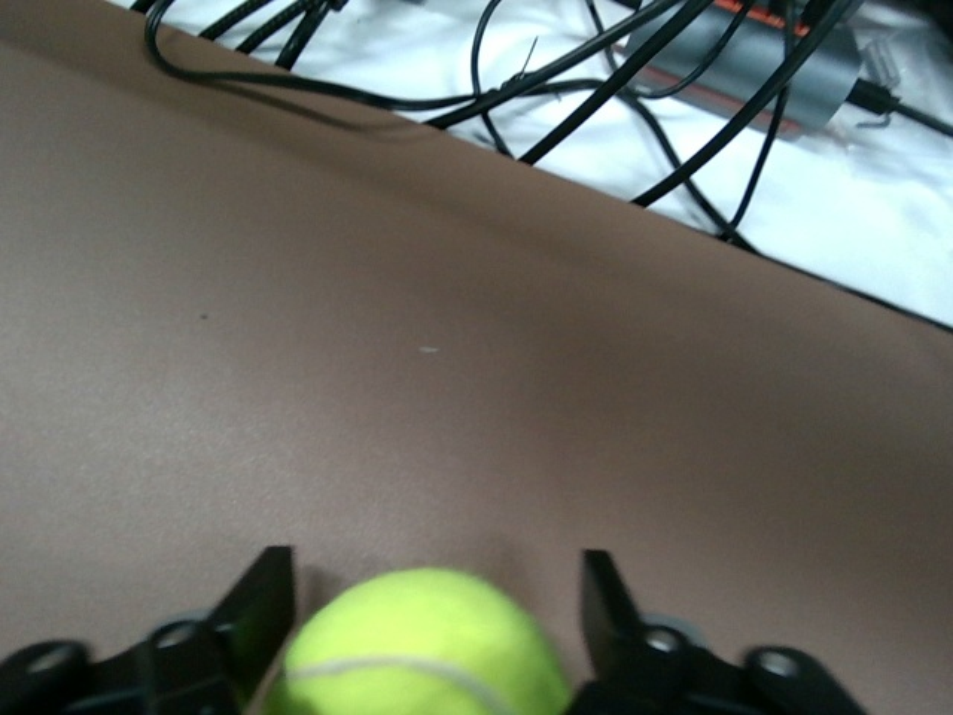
From the fingertips, the distance to the tennis ball comes to 4.7 centimetres.
